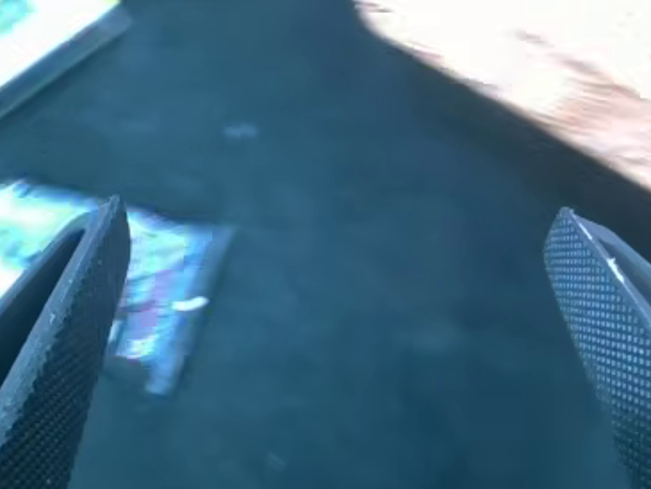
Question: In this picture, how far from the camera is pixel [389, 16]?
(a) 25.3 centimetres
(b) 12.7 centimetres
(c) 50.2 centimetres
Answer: a

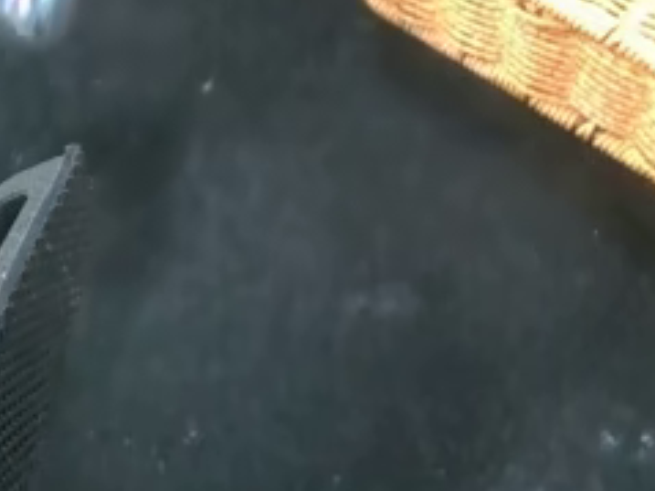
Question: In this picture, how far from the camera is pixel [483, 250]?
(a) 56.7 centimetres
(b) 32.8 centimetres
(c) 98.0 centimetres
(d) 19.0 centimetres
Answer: b

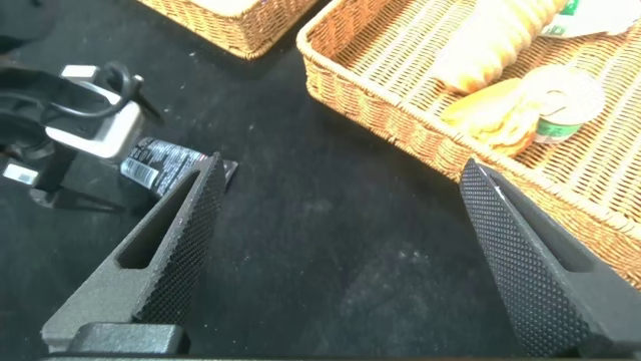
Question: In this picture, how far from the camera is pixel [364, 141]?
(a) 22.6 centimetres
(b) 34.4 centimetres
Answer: b

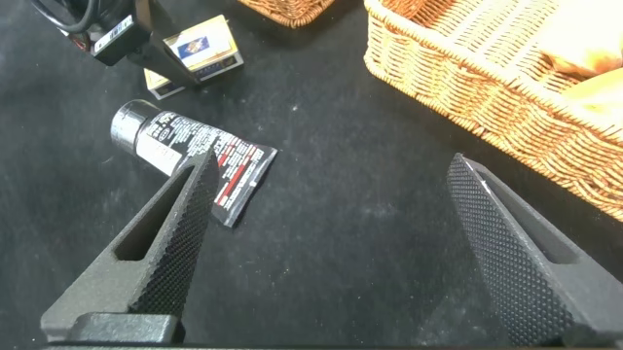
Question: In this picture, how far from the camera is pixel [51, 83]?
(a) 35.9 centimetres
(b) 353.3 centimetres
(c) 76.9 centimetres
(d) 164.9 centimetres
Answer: a

